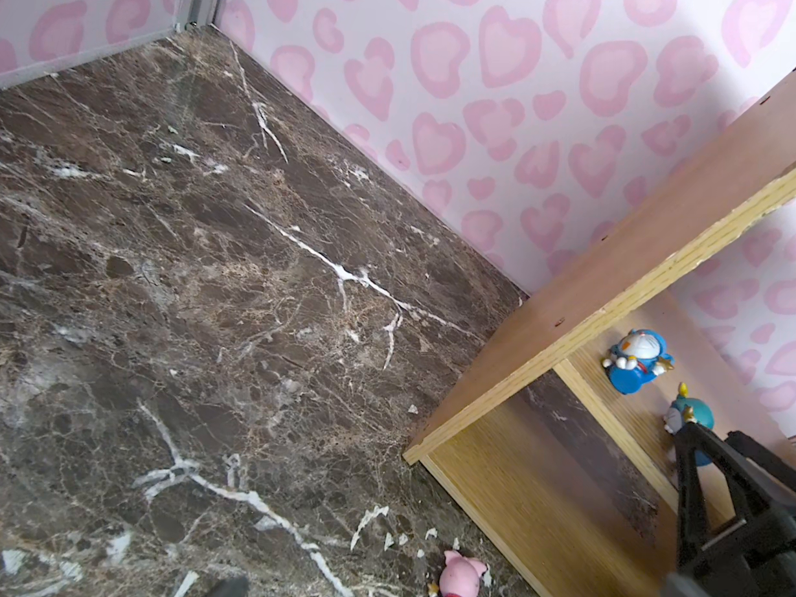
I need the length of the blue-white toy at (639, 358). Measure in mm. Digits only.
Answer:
44
